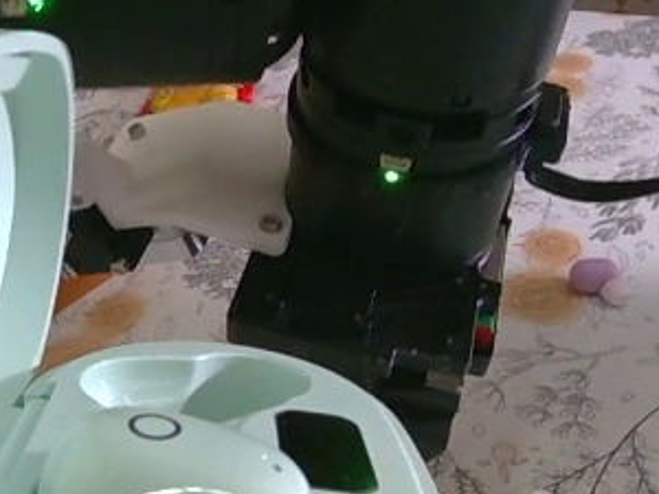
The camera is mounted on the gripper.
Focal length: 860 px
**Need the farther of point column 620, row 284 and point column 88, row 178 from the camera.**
That would be point column 620, row 284.

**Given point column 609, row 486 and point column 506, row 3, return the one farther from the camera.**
Point column 609, row 486 is further.

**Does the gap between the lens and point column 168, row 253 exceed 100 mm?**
yep

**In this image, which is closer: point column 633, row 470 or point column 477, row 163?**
Point column 477, row 163, I think.

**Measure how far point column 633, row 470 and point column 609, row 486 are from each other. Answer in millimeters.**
Best guess: 12 mm.

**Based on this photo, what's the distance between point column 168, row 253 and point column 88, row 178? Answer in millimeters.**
approx 32 mm

